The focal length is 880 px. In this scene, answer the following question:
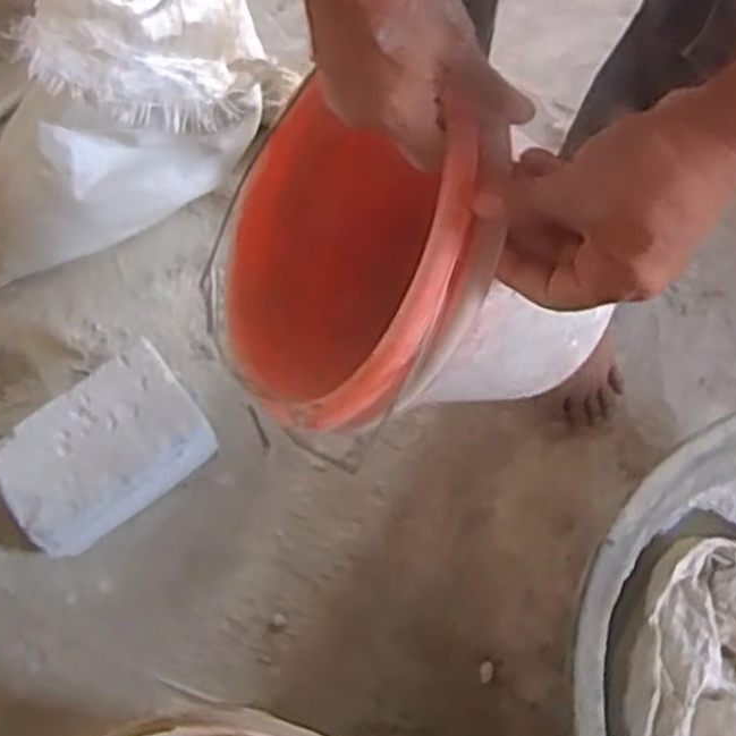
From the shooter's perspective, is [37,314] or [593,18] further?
[593,18]

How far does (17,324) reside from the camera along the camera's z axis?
94.9 centimetres

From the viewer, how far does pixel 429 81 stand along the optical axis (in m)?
0.40

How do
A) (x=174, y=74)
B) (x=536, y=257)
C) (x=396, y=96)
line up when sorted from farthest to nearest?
1. (x=174, y=74)
2. (x=536, y=257)
3. (x=396, y=96)

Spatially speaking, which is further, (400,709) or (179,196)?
(179,196)

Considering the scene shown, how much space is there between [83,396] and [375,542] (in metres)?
0.32

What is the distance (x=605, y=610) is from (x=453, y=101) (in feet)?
1.40

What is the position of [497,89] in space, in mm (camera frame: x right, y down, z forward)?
(62, -135, 420)

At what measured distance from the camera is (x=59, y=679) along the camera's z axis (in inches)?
32.11

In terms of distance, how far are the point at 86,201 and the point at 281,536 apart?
0.42 m

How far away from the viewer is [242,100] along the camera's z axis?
901 millimetres

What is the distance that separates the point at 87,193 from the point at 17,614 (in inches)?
17.13

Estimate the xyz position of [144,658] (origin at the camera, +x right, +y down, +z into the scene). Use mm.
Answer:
(-210, 270, 835)

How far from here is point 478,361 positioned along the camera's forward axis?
50.2 cm

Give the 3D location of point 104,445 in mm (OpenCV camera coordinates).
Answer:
(-249, 72, 821)

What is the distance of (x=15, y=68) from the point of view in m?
1.07

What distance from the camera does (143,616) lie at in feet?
2.80

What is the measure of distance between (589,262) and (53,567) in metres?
0.66

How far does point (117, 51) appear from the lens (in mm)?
770

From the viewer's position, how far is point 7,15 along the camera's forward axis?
3.504ft

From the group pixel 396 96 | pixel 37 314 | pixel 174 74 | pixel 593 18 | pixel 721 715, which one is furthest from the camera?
pixel 593 18

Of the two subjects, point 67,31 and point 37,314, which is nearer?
point 67,31

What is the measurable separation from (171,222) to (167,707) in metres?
0.50
